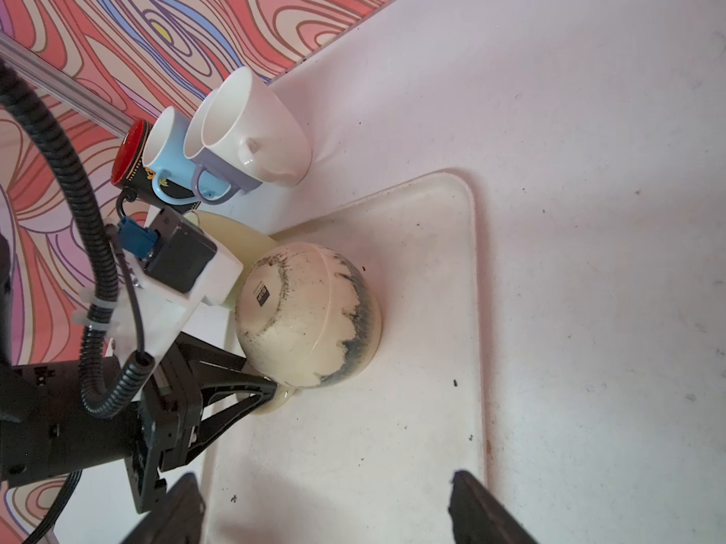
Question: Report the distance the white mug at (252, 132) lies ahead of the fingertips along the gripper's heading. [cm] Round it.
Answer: about 29 centimeters

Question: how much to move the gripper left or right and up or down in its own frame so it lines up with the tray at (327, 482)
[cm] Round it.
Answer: right by 1 centimeter and down by 15 centimeters

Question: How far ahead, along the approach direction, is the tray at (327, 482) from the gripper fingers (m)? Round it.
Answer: about 0.11 meters

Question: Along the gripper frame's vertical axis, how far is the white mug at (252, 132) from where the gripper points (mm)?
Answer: up by 71 millimeters

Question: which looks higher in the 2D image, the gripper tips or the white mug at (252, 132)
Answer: the white mug at (252, 132)

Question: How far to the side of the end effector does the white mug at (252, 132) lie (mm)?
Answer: left by 59 millimeters

